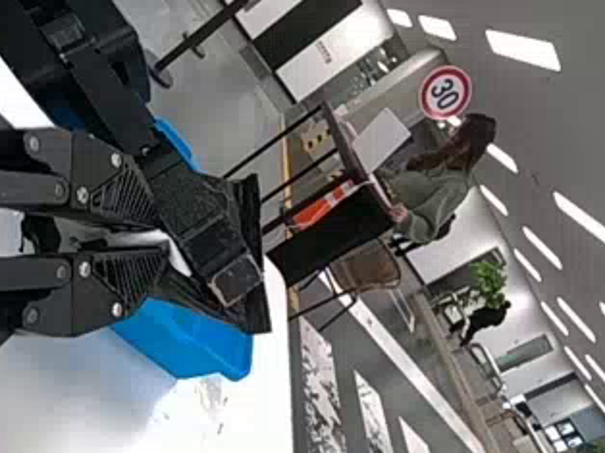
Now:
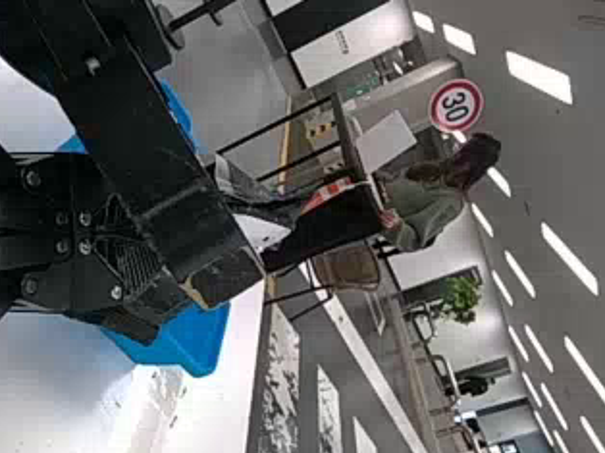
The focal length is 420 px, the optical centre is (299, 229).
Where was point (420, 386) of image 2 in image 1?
[462, 377]
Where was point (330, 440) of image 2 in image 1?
[379, 444]
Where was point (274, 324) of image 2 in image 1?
[304, 337]
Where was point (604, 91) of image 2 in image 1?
[590, 52]
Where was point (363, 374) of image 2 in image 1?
[401, 374]
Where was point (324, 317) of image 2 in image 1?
[352, 322]
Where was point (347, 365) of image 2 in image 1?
[384, 366]
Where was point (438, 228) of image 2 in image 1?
[448, 213]
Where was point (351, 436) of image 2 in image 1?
[400, 437]
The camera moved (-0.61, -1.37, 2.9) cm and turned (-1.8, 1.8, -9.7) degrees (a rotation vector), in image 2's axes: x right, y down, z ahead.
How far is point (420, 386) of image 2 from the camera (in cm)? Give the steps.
In image 1: (462, 377)
Lens distortion: small
With the camera's turn undone = (462, 377) rotated by (1.8, -1.8, 9.7) degrees = (420, 384)
Shift in y = 384 − 386 = -2 px, too small to triangulate
Depth by eye ≈ 713.8 cm
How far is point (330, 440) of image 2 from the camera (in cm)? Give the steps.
In image 1: (379, 444)
Lens distortion: small
With the camera's turn undone = (379, 444) rotated by (1.8, -1.8, 9.7) degrees = (329, 436)
Shift in y = 436 − 440 = -4 px, too small to triangulate
Depth by eye ≈ 278.8 cm
